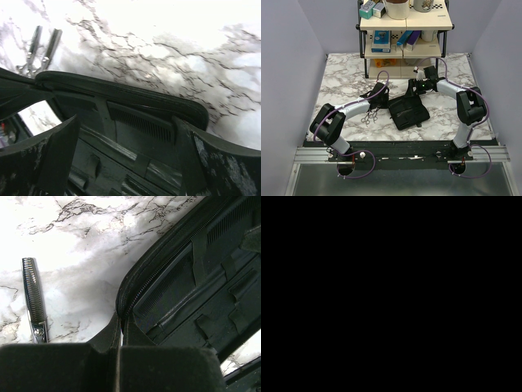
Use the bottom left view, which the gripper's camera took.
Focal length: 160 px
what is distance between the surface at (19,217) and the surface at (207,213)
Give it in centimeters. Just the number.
16.5
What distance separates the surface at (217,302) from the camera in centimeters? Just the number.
22.6
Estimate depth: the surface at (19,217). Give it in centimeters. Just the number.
13.0
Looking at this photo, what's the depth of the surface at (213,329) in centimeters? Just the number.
23.6
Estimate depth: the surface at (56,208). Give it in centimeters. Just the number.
13.7
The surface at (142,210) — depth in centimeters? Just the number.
16.4
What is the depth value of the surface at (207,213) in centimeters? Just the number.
14.9
